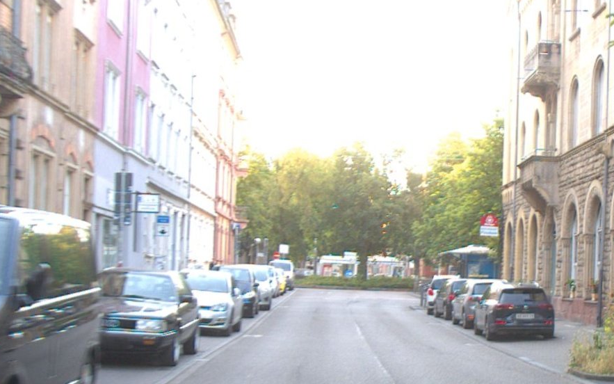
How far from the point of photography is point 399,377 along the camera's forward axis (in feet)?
53.8

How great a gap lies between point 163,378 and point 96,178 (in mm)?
19880

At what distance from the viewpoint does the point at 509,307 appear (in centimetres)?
2776

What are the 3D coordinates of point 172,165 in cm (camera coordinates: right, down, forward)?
(-590, -108, 5108)

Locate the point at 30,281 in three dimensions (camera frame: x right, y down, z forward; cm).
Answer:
(-194, 61, 820)

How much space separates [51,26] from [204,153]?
1350 inches

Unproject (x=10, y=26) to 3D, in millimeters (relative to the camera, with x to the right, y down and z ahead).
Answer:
(-6359, -3385, 25524)

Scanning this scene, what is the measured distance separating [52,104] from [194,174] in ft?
102

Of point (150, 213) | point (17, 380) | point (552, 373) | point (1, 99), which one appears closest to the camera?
point (17, 380)

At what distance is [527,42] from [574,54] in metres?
10.7

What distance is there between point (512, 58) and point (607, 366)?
112 ft

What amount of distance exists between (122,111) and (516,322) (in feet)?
54.8

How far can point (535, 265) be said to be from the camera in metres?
43.7

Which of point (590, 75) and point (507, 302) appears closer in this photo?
point (507, 302)

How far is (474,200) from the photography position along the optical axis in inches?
2666

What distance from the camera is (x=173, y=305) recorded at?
59.1ft

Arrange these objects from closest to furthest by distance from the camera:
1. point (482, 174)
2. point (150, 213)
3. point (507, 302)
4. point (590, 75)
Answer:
point (507, 302)
point (590, 75)
point (150, 213)
point (482, 174)

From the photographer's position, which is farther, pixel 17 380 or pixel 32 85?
pixel 32 85

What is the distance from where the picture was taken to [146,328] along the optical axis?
16877mm

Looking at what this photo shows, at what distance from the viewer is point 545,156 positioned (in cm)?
3829

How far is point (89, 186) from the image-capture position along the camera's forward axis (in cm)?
3435

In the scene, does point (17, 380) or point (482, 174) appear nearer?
point (17, 380)

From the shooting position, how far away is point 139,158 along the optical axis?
135 ft
